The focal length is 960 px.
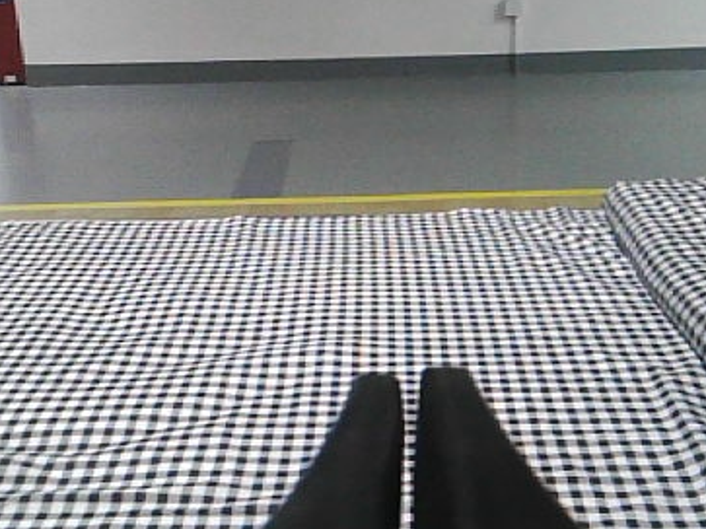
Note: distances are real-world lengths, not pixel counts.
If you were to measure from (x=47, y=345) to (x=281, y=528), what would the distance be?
117.6 centimetres

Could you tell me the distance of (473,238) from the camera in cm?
144.8

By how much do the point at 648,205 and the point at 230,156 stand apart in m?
2.483

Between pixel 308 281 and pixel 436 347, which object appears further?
pixel 308 281

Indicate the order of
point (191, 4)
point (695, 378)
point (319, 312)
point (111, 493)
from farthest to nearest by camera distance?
point (191, 4), point (319, 312), point (695, 378), point (111, 493)

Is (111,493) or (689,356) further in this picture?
(689,356)

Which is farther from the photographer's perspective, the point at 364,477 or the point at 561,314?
the point at 561,314

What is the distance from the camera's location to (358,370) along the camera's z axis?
1097 millimetres

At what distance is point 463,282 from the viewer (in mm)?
1305

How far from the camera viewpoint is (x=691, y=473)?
886mm

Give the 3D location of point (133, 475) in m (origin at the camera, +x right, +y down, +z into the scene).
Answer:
(-0.205, 0.197, 0.939)

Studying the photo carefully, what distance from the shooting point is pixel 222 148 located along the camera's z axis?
12.457 feet

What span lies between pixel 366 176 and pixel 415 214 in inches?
73.28

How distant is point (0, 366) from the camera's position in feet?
3.796

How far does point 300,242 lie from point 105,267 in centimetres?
28.4

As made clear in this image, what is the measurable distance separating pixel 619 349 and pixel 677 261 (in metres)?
0.175

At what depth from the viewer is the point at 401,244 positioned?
4.747ft

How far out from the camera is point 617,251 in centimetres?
136.9

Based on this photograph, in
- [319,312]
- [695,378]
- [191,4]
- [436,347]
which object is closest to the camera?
[695,378]

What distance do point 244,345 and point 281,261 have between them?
0.849ft

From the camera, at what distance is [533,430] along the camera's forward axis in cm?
96.5

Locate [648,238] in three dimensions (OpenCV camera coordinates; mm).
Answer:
(404, -35, 1297)

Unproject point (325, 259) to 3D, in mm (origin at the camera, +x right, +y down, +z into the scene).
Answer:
(-39, -7, 1405)
